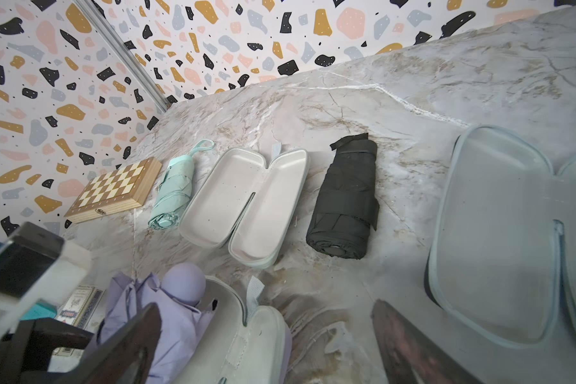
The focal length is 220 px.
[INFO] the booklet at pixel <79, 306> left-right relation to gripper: Left
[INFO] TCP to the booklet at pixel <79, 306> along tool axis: 16.4 centimetres
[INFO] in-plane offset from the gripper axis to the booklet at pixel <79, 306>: Left: 29.9 centimetres, down: 21.7 centimetres
